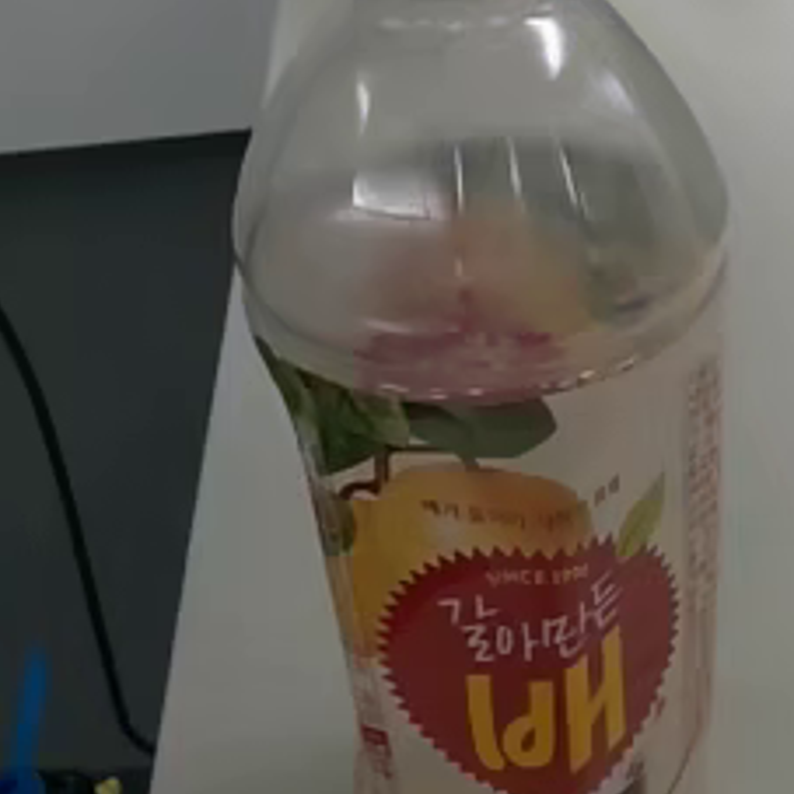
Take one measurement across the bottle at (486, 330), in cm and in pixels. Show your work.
True size ≈ 6.2 cm
Opposite edges: (253, 324), (718, 337)
Size in the image = √((718 - 253)² + (337 - 324)²) = 465 px
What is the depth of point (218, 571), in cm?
33.7
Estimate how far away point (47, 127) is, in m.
2.015
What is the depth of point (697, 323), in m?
0.182
